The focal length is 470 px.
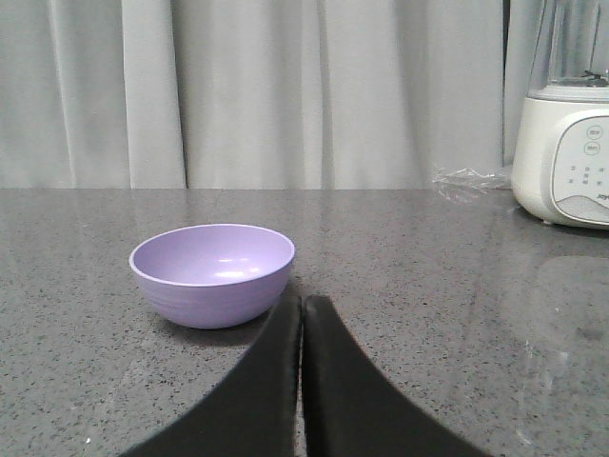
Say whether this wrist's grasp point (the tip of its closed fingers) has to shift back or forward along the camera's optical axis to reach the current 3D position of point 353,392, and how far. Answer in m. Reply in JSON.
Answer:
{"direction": "back", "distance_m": 0.045}

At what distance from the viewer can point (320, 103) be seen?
809 mm

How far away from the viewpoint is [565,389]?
0.321 m

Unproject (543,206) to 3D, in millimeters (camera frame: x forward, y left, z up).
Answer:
(623, -312, 10)

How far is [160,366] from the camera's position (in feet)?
1.116

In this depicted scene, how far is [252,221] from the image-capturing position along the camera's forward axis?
0.661 m

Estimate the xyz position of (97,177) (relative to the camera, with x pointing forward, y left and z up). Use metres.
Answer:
(0.820, 0.357, 0.063)

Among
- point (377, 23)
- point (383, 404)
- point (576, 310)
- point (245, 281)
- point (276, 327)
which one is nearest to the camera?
point (383, 404)

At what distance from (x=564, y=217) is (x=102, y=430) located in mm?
571

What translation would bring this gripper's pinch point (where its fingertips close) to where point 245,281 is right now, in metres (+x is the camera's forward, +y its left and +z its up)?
(0.220, 0.043, -0.019)

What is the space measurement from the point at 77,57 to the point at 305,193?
0.423m

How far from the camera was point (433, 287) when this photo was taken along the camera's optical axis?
46.7 centimetres

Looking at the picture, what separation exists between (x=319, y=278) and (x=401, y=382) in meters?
0.171

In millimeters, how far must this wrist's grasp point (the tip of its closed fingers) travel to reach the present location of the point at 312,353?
29

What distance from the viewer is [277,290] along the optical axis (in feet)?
1.226

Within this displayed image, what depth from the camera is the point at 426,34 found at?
2.609 ft

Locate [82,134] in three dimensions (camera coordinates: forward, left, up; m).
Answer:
(0.793, 0.370, 0.132)

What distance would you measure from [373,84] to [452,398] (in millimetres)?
588

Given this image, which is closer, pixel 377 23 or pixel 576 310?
pixel 576 310

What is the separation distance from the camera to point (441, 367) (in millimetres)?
344

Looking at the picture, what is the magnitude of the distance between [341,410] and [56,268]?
1.662 feet

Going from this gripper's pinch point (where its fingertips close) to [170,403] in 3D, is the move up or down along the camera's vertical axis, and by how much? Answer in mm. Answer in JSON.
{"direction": "down", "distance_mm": 91}

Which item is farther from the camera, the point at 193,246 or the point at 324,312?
the point at 193,246

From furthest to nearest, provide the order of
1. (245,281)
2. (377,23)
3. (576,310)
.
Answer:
(377,23)
(576,310)
(245,281)

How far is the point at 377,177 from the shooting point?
84.3 centimetres

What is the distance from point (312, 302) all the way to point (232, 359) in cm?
25.5

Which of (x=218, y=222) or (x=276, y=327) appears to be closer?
(x=276, y=327)
